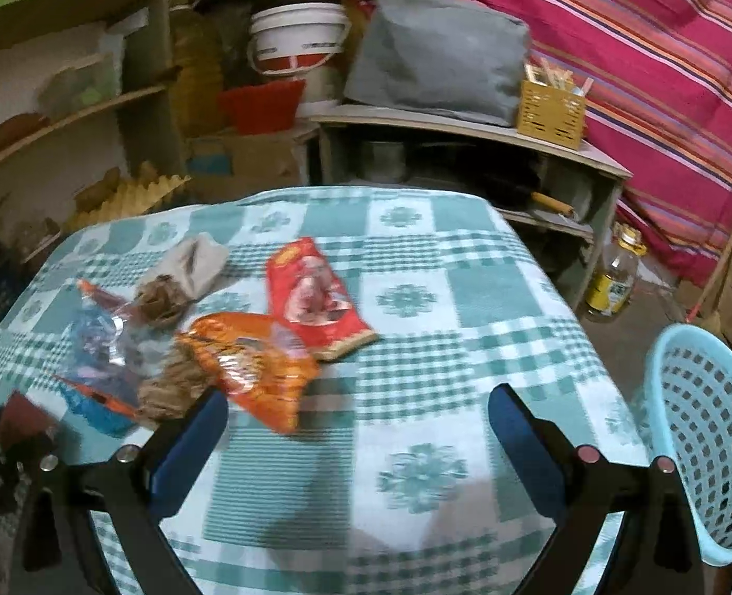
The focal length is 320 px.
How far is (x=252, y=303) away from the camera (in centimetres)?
26.8

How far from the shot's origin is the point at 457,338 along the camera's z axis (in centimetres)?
23.7

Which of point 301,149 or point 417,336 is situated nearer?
point 417,336

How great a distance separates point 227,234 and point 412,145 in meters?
0.615

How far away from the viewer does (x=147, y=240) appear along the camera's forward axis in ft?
1.171

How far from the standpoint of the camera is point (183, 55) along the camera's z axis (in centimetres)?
57.6

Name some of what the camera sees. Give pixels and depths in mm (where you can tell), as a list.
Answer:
- red wrapper [316, 297]: 232 mm
- white bucket [298, 38]: 665 mm
- low wooden stand [460, 127]: 595 mm
- orange wrapper [251, 361]: 206 mm
- light blue perforated basket [712, 452]

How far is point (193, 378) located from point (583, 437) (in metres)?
0.253

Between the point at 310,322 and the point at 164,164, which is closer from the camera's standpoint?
the point at 310,322

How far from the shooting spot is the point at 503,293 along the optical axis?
0.272 metres

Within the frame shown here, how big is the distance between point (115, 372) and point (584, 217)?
3.021ft

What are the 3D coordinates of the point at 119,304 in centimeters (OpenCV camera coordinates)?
(-18.6, 0.6, 19.1)

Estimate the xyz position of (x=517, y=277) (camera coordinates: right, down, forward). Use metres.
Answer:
(0.147, -0.019, 0.289)

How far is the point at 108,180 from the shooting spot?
61.6 centimetres

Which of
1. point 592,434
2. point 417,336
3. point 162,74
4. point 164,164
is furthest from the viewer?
point 164,164

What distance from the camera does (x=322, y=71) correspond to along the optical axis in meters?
0.757

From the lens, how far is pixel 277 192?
39.5cm

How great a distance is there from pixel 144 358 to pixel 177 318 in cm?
4.9
